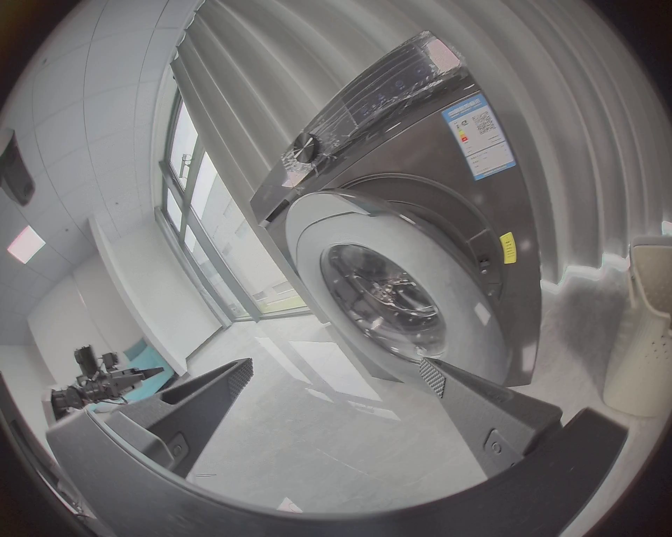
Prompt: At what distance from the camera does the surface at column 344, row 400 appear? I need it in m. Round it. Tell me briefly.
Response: Somewhere near 0.68 meters.

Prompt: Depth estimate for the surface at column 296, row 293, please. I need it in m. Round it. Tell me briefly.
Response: Approximately 1.86 meters.

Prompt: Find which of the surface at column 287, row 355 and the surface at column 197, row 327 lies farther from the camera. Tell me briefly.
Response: Probably the surface at column 197, row 327.

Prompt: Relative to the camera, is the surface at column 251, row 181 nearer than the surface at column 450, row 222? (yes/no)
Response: no

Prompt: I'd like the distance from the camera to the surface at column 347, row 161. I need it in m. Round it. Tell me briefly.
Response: 0.29 meters.

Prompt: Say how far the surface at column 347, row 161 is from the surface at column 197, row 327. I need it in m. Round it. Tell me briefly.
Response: roughly 4.09 meters

